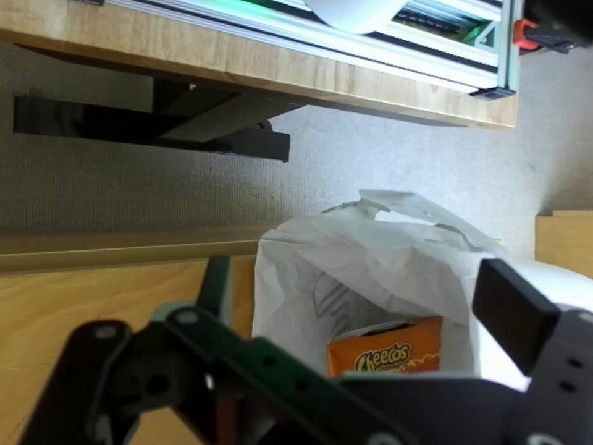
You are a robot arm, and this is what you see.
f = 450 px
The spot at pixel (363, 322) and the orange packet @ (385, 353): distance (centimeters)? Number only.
4.5

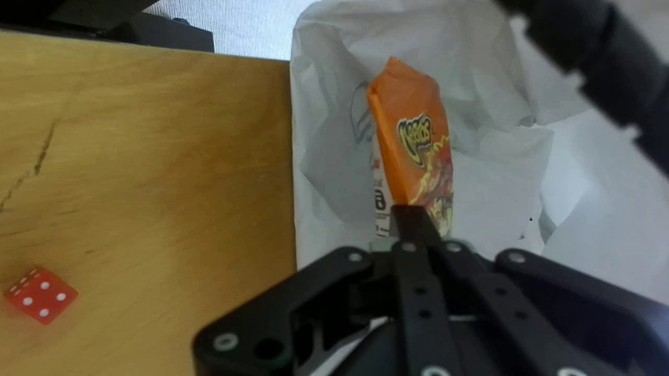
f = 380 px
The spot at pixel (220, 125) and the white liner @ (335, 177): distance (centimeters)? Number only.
9.2

